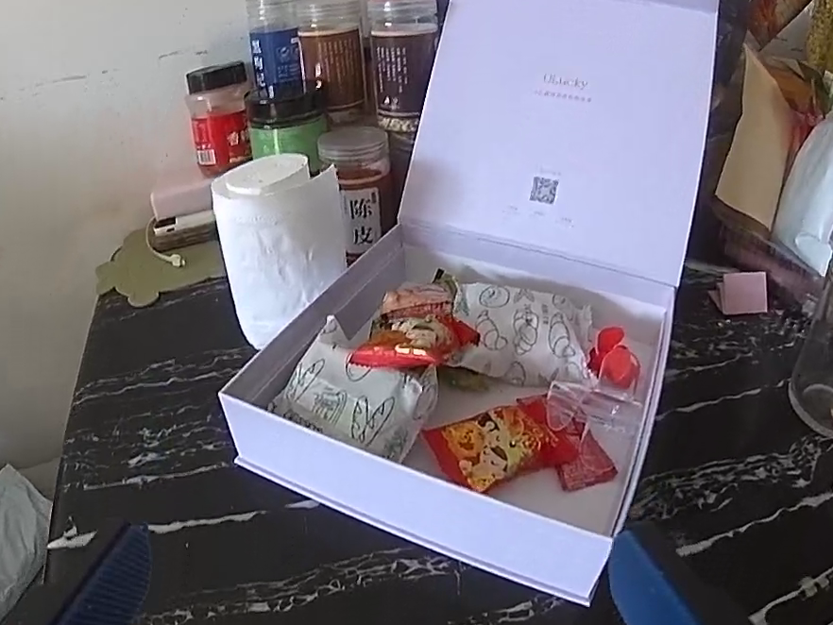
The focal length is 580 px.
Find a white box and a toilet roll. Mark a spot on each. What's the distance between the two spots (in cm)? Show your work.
White box: pixel (576, 58), depth ≈ 38.7 cm
Toilet roll: pixel (277, 219), depth ≈ 36.5 cm
Offset across the image ≈ 25.8 cm
Depth offset = 38.7 − 36.5 = 2.2 cm
Straight-line distance = √(offset across the image² + depth offset²) = √(25.8² + 2.2²) = 25.9 cm
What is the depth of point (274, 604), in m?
0.277
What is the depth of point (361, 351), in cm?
33.2
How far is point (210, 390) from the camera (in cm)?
40.5
